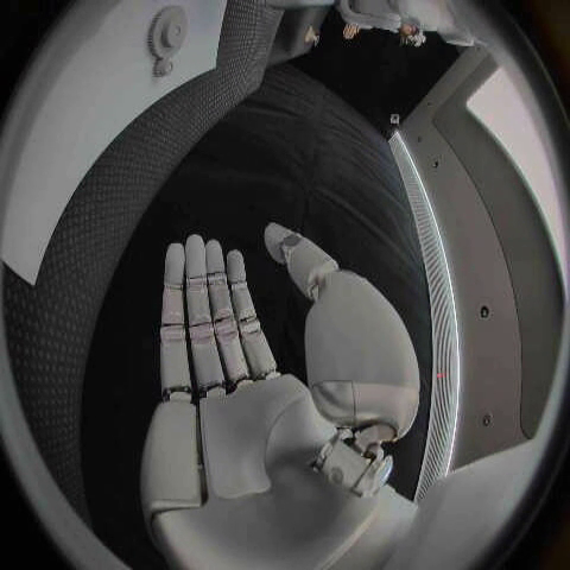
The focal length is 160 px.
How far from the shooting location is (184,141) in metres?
0.244

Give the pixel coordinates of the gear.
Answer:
(165, 26)

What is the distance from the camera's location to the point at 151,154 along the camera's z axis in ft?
0.559

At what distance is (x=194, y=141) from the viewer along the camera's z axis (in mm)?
280
